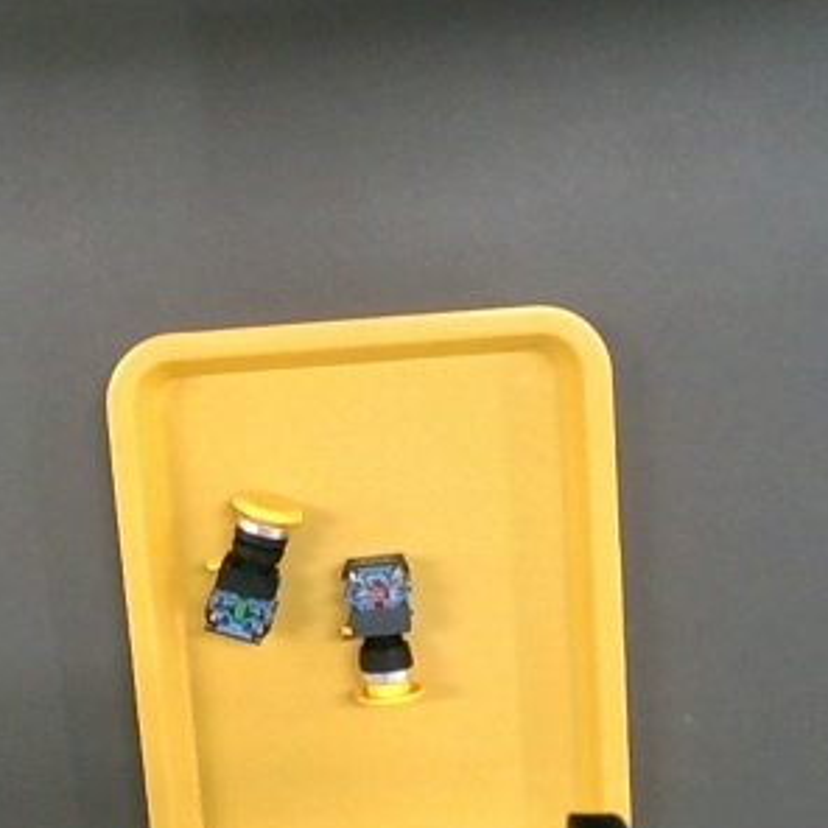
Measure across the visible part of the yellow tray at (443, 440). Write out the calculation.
Physical span ≈ 26.4 cm
Opposite edges: (128, 630), (620, 606)
Span in pixels = √((620 − 128)² + (630 − 606)²) = 493 px
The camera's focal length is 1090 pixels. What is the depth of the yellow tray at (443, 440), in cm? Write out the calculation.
Distance from the camera = focal length × physical span ÷ span in pixels = 1090 × 26.4 ÷ 493 = 58.4 cm
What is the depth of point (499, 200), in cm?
58.1
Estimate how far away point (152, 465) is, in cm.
59.4
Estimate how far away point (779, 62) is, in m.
0.56
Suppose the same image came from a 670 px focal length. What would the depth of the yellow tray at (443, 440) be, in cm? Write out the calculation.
Distance from the camera = focal length × physical span ÷ span in pixels = 670 × 26.4 ÷ 493 = 35.9 cm
